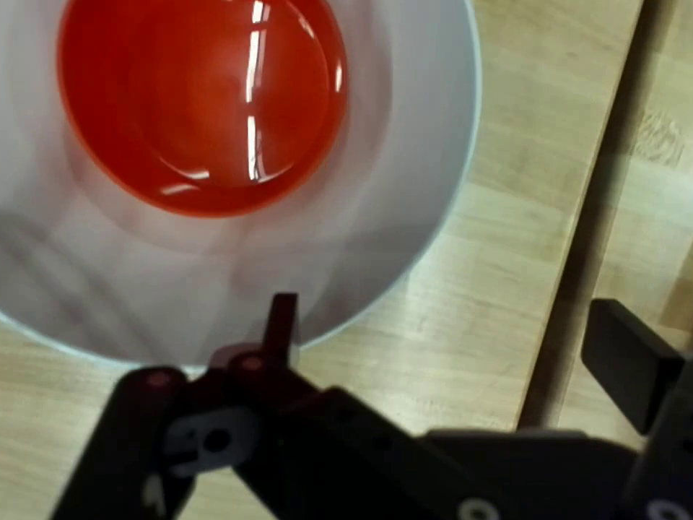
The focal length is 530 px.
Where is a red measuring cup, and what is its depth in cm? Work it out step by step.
Pixel: (203, 108)
Edge pixels: (66, 108), (346, 108)
Size in pixels = 346 - 66 = 280 px
Physical size: about 11.0 cm
Distance = focal length * physical size / size in pixels = 530 * 11.0 / 280 = 20.8 cm
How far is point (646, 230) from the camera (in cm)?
27.2
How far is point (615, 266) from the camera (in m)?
0.271
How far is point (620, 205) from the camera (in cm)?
26.9
